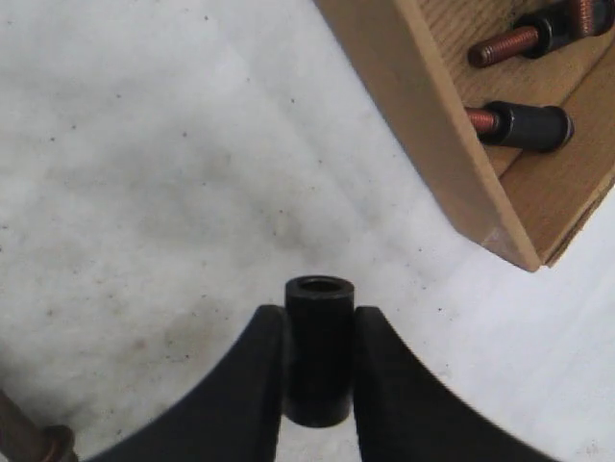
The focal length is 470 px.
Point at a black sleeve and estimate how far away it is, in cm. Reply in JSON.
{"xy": [319, 351], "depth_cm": 10.7}
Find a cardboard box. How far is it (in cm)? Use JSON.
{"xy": [432, 126], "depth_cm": 15.3}
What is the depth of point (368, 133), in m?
0.173
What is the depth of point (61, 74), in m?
0.117
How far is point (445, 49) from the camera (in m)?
0.180
